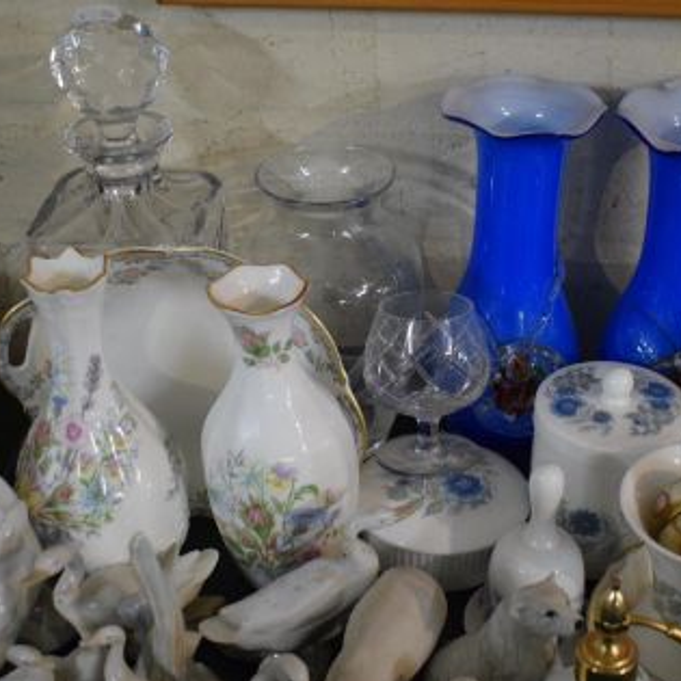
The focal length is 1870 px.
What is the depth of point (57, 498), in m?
1.02
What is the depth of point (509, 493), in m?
1.10
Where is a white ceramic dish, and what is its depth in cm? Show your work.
Location: (167, 344)
Endpoints: (3, 318), (344, 375)
Size in pixels = √((344 − 3)² + (375 − 318)²) = 346 px
True size ≈ 20.4 cm
Depth = focal length × true size / size in pixels = 1870 × 20.4 / 346 = 110.3 cm
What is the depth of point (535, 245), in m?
1.14
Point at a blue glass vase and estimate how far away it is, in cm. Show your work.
Location: (519, 241)
Endpoints: (511, 457), (524, 81)
Size in pixels = √((524 − 511)² + (457 − 81)²) = 376 px
True size ≈ 22.9 cm
Depth = focal length × true size / size in pixels = 1870 × 22.9 / 376 = 113.9 cm
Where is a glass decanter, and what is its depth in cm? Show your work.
Location: (122, 148)
Endpoints: (96, 7), (139, 245)
Size in pixels = √((139 − 96)² + (245 − 7)²) = 242 px
True size ≈ 14.6 cm
Depth = focal length × true size / size in pixels = 1870 × 14.6 / 242 = 112.8 cm
